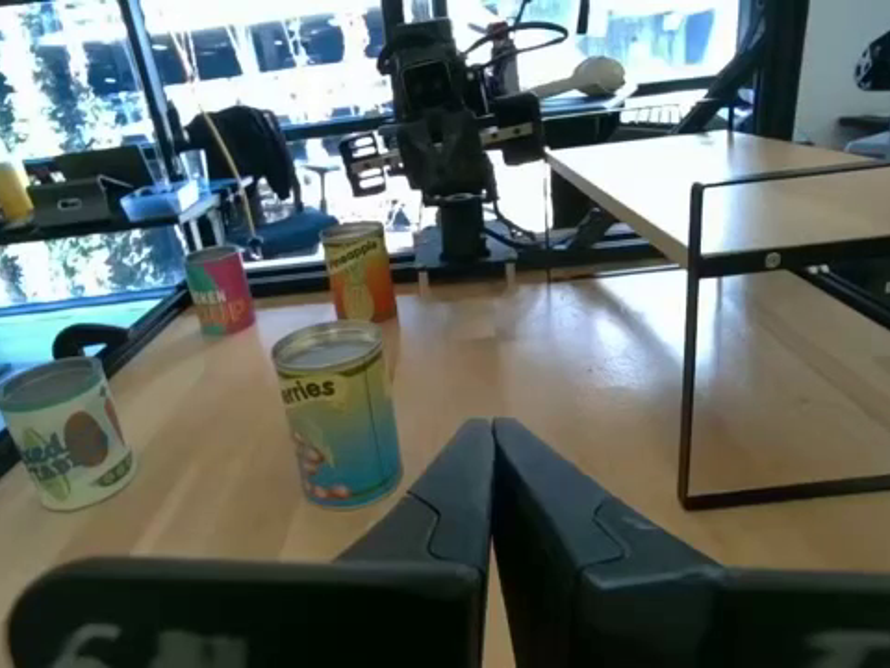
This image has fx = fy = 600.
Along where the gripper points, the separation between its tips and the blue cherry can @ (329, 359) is 223 millimeters.
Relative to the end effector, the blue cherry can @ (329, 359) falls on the left.
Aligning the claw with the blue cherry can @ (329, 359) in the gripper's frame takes 70 millimeters to the left and 72 millimeters down.
